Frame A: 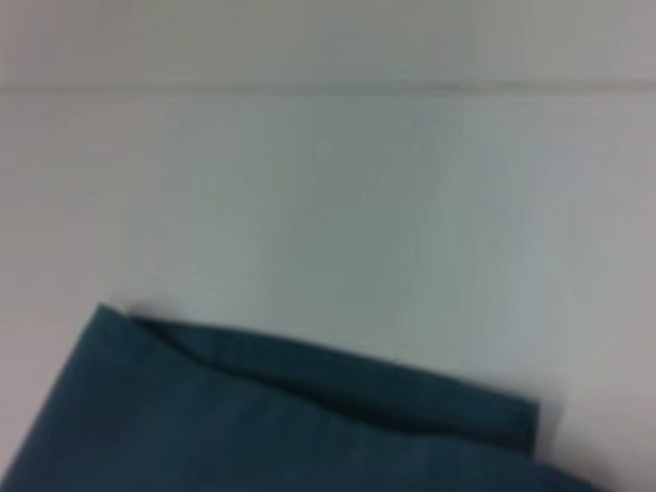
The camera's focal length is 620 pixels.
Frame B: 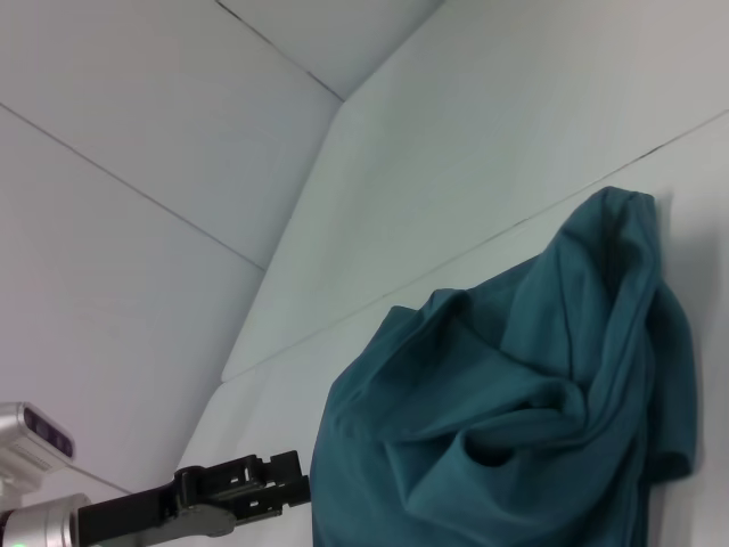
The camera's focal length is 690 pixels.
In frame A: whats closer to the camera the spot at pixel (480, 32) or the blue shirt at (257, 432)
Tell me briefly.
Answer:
The blue shirt at (257, 432) is the nearer one.
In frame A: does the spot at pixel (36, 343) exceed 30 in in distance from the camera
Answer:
No
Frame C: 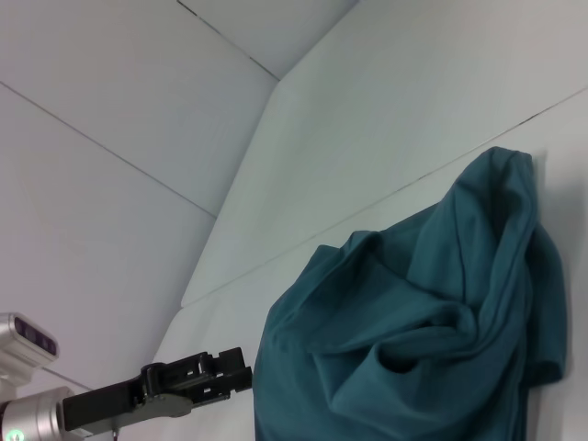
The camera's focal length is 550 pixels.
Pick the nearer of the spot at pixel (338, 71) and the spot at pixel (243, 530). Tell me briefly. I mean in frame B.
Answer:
Going with the spot at pixel (243, 530).
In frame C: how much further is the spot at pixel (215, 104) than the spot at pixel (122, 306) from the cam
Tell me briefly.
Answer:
That's about 7.7 in.
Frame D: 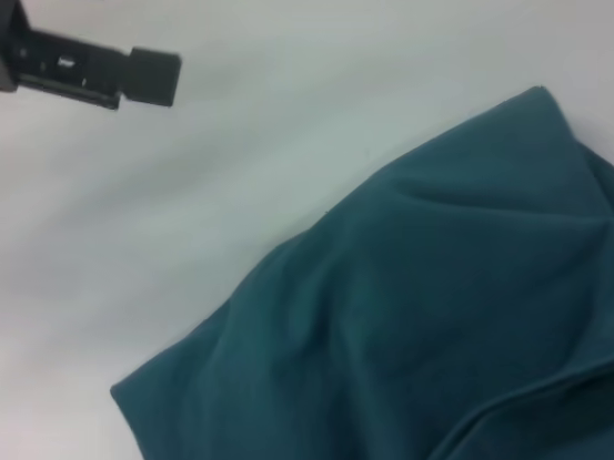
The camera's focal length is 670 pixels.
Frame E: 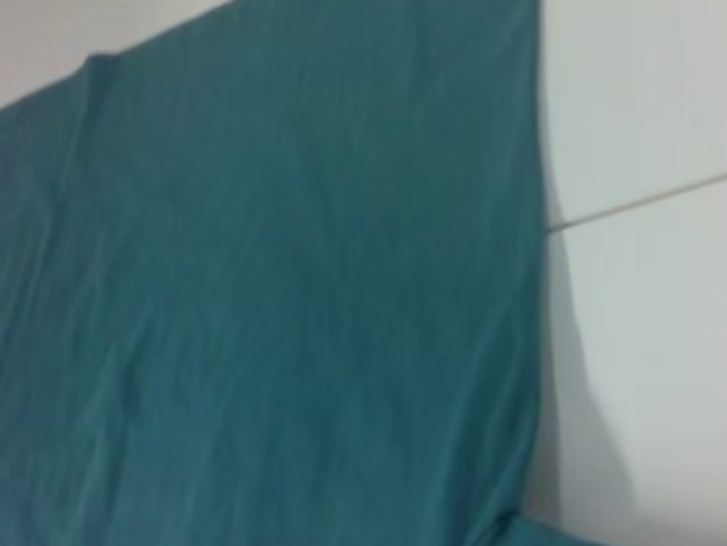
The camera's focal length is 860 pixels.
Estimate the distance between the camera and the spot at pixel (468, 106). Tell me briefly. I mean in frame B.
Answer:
Approximately 28.9 in.
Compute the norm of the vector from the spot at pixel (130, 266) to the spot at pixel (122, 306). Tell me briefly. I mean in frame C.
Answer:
Somewhere around 2.8 in.
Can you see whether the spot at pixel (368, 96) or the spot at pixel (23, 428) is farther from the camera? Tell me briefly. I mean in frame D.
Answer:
Probably the spot at pixel (368, 96).
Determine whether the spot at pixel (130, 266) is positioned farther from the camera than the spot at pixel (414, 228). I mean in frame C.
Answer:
Yes
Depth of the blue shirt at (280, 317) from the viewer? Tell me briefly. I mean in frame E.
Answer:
Somewhere near 17.3 in.
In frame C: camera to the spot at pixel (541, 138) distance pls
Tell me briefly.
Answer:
The spot at pixel (541, 138) sits about 15.7 in away.
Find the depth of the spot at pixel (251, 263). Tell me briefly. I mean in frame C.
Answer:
It's about 30.4 in away.
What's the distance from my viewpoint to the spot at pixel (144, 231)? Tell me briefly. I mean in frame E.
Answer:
Approximately 21.2 in.
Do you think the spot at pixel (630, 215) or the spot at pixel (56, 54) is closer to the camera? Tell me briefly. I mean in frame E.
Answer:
It looks like the spot at pixel (630, 215) is nearer.
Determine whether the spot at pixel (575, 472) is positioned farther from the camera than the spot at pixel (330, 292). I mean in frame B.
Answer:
No
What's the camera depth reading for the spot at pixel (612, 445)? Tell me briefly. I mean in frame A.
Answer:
8.9 in from the camera.
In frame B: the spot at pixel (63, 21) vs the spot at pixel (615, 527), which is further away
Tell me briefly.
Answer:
Looks like the spot at pixel (63, 21).
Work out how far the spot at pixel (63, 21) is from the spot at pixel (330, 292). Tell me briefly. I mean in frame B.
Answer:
Straight line: 23.0 in.
